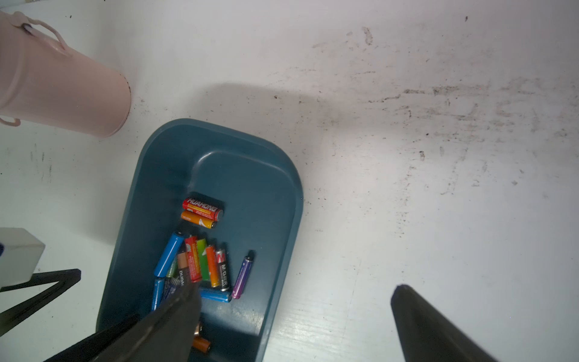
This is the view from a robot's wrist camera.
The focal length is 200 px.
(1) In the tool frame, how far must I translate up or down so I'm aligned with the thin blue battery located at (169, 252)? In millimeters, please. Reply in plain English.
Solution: The up/down offset of the thin blue battery located at (169, 252) from the tool axis, in the tool frame, is 85 millimeters down.
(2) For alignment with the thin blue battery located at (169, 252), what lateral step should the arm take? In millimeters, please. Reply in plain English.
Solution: Measured left/right from the fingertips, the thin blue battery located at (169, 252) sits 139 millimeters left.
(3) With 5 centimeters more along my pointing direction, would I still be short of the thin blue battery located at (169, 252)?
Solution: yep
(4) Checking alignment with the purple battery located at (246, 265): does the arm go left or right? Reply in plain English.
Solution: To reach the purple battery located at (246, 265), the hand has to go left.
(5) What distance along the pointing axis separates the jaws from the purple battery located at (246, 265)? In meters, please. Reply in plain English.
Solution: Depth-wise, along the approach, the purple battery located at (246, 265) lies in front of the fingers by 0.100 meters.
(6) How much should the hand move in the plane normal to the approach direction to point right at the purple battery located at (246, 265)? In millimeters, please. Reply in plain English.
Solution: To center the purple battery located at (246, 265) on the tool axis, the gripper moves 50 millimeters left and 93 millimeters down.
